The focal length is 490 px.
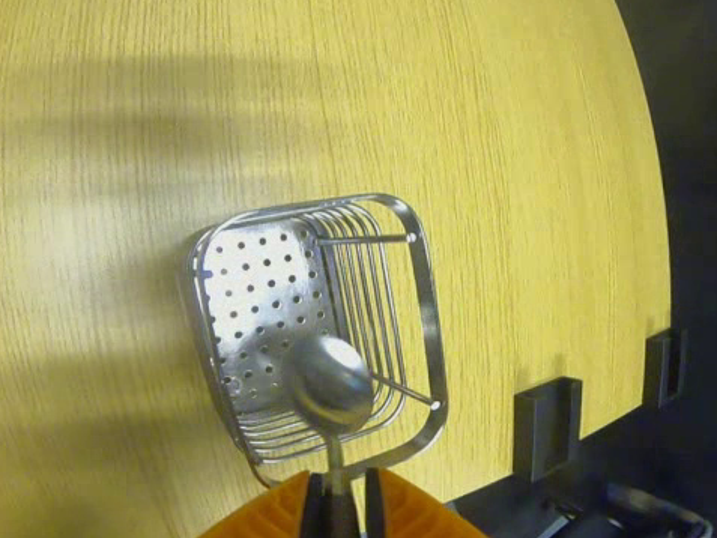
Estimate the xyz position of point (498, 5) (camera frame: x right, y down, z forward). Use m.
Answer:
(0.111, -0.241, 0.319)

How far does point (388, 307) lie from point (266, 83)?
158mm

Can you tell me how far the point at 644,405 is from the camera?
1.309 feet

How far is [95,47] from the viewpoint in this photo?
205 millimetres

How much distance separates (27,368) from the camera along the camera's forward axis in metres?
0.20

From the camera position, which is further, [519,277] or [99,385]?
[519,277]

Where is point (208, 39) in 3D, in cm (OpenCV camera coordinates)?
(-8.3, -14.6, 23.1)

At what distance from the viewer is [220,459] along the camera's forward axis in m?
0.24

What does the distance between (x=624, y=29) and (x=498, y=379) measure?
0.44 metres

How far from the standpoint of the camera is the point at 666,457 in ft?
2.75

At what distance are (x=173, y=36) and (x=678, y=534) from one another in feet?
4.22

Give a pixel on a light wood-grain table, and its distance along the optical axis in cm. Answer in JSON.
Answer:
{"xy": [161, 71], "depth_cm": 22.2}

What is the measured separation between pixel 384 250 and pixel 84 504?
23.8 cm

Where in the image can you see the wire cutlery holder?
(319, 320)

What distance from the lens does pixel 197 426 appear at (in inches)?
9.21

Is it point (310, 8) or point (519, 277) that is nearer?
point (310, 8)

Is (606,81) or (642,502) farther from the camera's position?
(642,502)

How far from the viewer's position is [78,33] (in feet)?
0.65

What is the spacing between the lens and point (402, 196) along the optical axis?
0.28 metres
